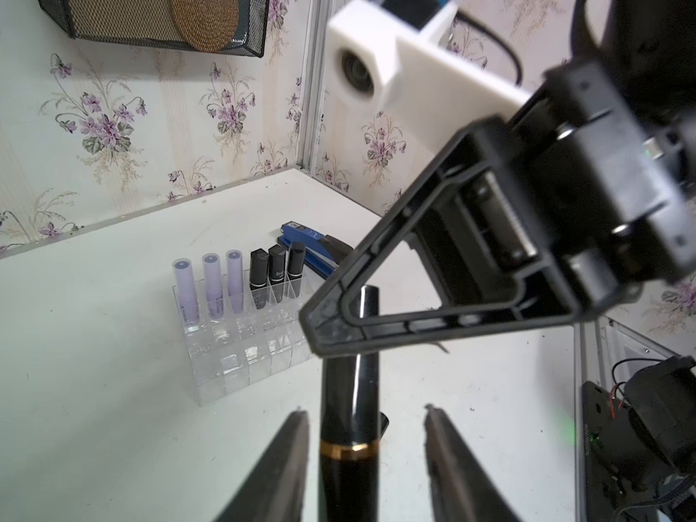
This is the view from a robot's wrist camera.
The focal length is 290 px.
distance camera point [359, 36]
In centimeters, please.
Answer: 11.2 centimeters
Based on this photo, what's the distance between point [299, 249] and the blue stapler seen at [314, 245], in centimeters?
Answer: 12.3 centimeters
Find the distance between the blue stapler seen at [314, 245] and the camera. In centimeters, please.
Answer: 48.5 centimeters
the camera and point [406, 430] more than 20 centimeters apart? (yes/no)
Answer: yes
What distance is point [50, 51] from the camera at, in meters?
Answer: 0.390 meters
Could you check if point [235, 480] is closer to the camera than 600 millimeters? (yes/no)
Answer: yes
